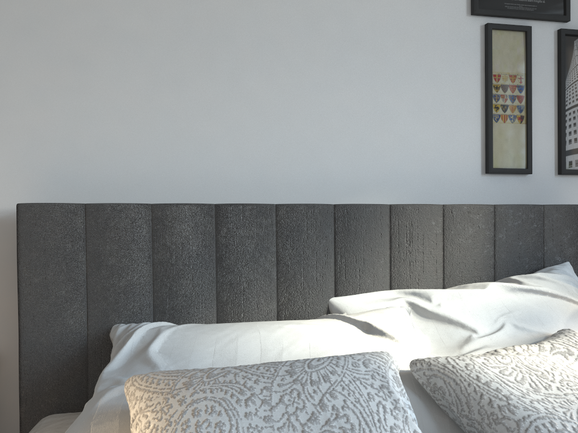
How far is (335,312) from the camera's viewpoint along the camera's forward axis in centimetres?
141

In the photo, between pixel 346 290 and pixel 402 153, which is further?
pixel 402 153

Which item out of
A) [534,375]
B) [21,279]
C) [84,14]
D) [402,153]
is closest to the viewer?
[534,375]

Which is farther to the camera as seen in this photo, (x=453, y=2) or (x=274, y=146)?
(x=453, y=2)

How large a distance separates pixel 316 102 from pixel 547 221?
811 millimetres

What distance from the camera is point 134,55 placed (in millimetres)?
1480

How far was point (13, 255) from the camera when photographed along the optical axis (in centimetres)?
143

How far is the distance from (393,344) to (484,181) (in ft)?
2.70

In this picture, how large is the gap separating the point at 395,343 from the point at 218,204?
0.59 m

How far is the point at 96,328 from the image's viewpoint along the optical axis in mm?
1314

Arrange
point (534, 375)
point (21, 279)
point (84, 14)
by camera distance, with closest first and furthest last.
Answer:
point (534, 375)
point (21, 279)
point (84, 14)

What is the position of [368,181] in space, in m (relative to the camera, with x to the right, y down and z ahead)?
(0.26, -0.14, 1.62)

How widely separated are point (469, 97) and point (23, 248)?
1430 mm

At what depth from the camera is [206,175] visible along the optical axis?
152 centimetres

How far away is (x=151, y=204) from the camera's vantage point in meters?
1.34

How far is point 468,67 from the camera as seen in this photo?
5.51 feet

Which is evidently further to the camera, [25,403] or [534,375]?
[25,403]

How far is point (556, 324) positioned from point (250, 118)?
103 cm

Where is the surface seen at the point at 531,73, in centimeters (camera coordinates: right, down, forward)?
(82, -52, 170)

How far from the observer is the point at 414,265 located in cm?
147

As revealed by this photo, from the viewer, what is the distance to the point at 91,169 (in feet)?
4.79

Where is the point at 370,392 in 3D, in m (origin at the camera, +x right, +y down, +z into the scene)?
(0.14, 0.28, 0.84)

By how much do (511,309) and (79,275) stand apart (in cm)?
114
